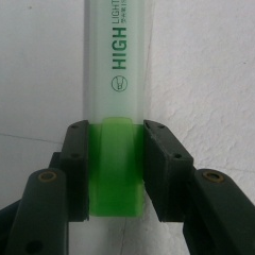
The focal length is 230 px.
Question: Is the green highlighter near (116, 80) nearer to the point the photo was taken from than the point at (163, 83)?
Answer: yes

Question: What's the camera's distance to the point at (167, 17), in centimeters? No need to be exact. Leave out the unit.
Answer: 12

Question: camera to the point at (140, 231) distance pls
Measure in centimeters. No need to be exact. Leave out the unit.
Answer: 11

